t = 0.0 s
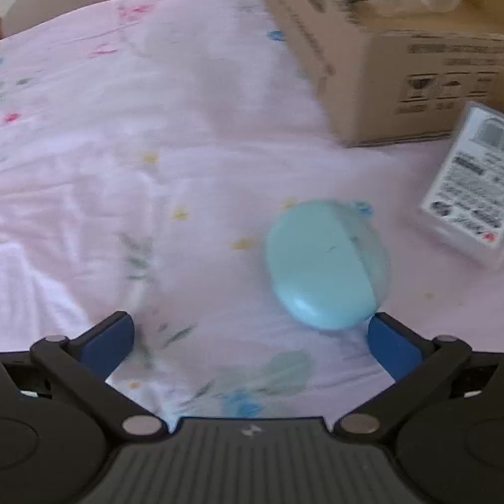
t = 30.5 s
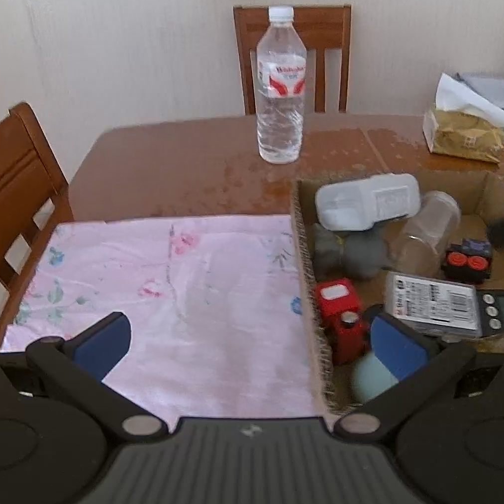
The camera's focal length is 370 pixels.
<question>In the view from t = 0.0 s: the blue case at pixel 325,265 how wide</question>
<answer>4.9 cm.</answer>
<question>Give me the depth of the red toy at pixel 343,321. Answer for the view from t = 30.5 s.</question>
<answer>24.4 cm.</answer>
